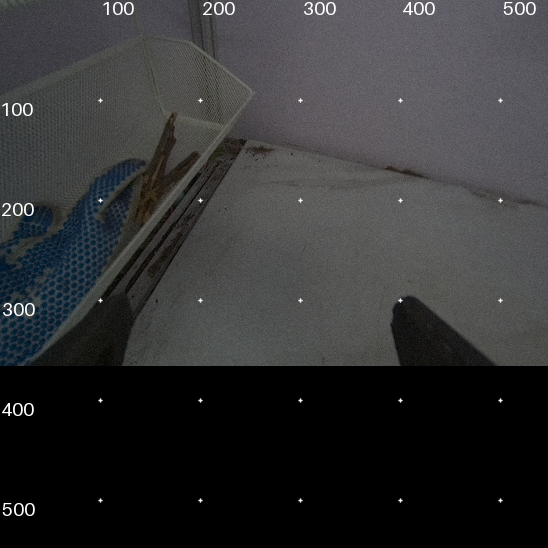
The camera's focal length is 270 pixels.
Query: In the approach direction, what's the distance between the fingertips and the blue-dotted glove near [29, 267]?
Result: 8.1 cm.
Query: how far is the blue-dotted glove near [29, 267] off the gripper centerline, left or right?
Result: 17.2 cm left.
